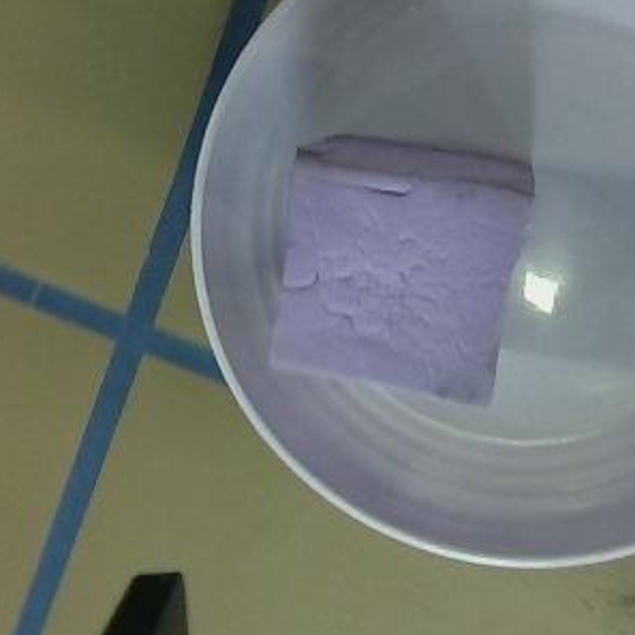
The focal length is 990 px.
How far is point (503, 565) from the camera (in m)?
0.301
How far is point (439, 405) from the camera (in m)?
0.315
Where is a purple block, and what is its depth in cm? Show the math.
Pixel: (405, 234)
Opposite edges: (287, 250), (507, 284)
Size in pixels = √((507 − 287)² + (284 − 250)²) = 223 px
Physical size ≈ 5.6 cm
Depth = focal length × physical size / size in pixels = 990 × 5.6 / 223 = 24.9 cm
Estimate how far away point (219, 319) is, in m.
0.294
